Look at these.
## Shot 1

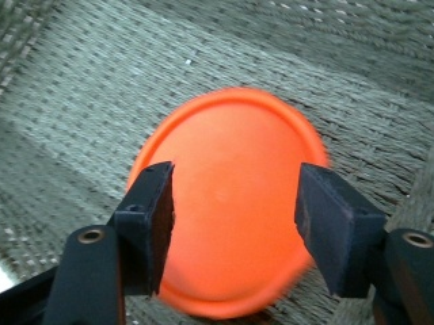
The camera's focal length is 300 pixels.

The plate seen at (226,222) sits 19.4 centimetres from the camera.
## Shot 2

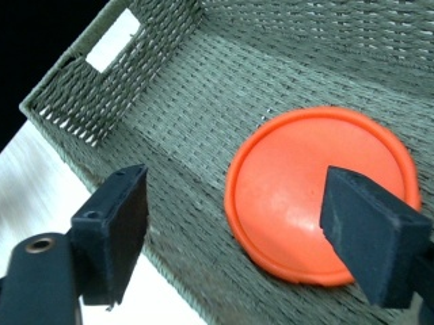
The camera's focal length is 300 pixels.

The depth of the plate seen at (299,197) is 24.8 centimetres.
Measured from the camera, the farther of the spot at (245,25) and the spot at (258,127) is the spot at (245,25).
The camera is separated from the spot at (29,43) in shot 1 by 30.7 centimetres.
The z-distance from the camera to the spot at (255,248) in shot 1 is 18.5 centimetres.
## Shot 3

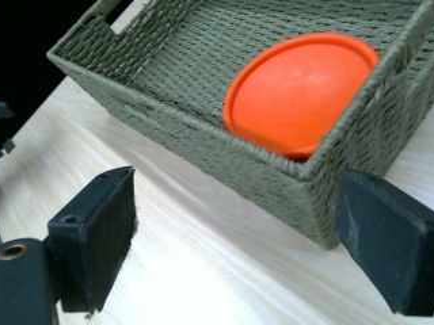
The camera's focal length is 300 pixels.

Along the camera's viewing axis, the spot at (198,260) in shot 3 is 26.8 centimetres out.
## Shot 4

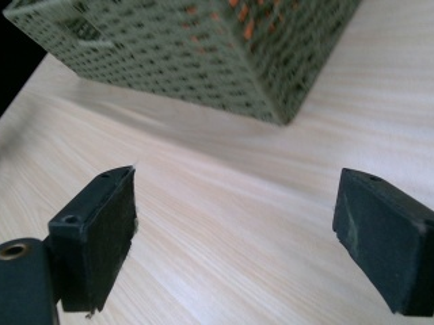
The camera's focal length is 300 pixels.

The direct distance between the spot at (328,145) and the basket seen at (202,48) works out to 9.8 centimetres.
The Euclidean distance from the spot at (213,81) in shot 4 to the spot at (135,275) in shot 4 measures 15.6 centimetres.
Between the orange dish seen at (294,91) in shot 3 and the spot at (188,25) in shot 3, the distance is 26.8 centimetres.
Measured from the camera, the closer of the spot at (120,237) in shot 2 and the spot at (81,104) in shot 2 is the spot at (120,237) in shot 2.
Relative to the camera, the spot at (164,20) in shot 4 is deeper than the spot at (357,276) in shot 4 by 2.5 centimetres.
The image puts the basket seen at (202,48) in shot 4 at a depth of 17.7 centimetres.
